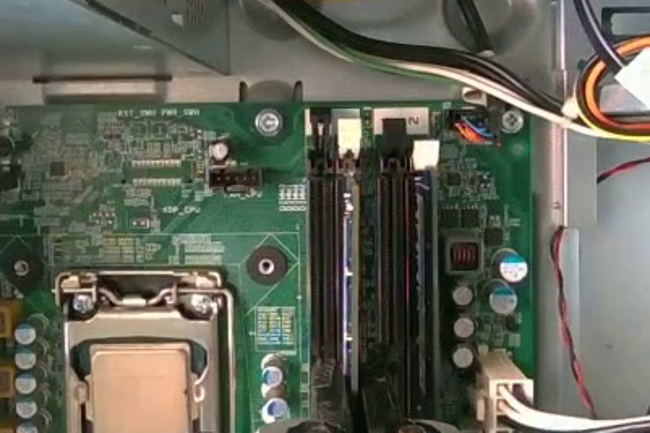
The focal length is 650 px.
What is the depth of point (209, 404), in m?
0.191
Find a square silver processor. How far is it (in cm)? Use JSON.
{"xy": [140, 396], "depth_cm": 19.0}
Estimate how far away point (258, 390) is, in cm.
19.4
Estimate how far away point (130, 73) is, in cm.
19.4
